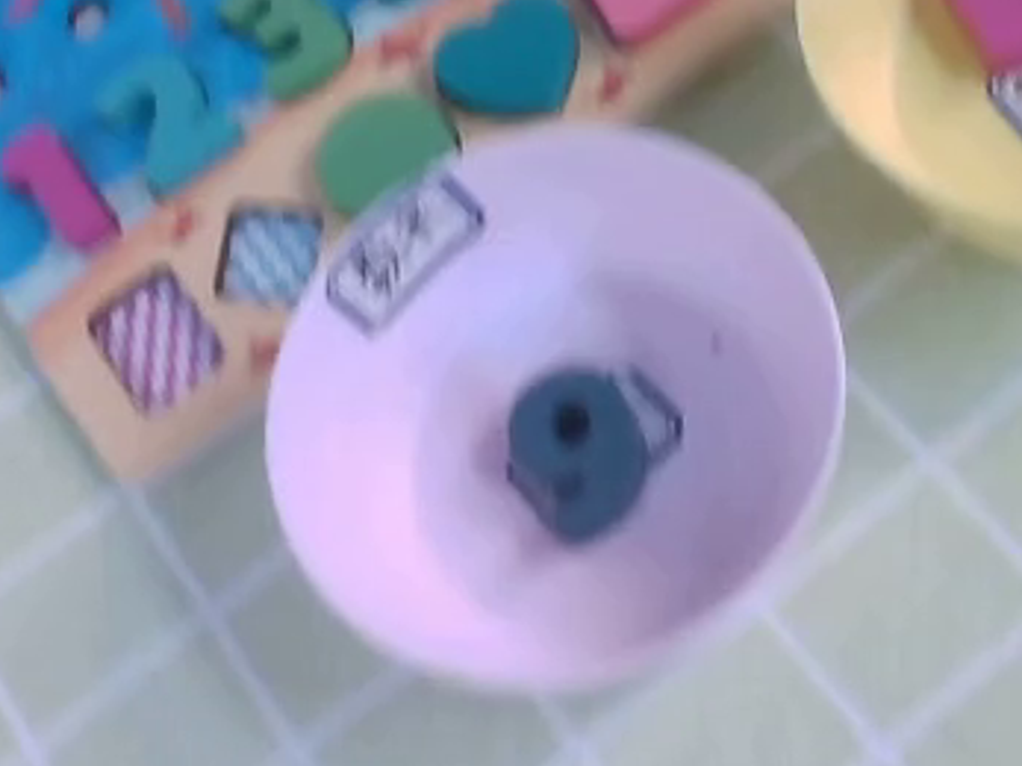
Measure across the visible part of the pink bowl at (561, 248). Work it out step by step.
Physical span ≈ 11.8 cm
Edge pixels: (307, 574), (804, 243)
Apparent span = √((804 − 307)² + (574 − 243)²) = 597 px
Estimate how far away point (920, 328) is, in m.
0.393
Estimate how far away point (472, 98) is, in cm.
43.4
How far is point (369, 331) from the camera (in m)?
0.391
